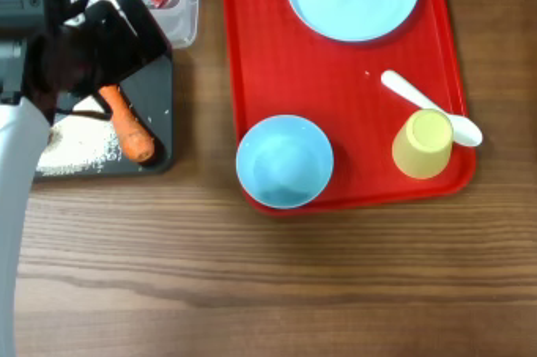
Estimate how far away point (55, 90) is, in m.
0.516
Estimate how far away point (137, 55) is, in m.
0.648
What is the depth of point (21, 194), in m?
0.468
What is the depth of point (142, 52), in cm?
65.3
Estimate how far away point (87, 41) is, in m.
0.607
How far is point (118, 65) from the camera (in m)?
0.650
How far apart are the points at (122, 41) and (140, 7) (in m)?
0.043
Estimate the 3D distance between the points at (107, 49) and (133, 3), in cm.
5.3
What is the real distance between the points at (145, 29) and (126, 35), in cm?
2.4
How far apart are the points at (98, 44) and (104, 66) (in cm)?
2.1
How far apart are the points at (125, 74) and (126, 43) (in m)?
0.030
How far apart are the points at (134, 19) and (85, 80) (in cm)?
8.6
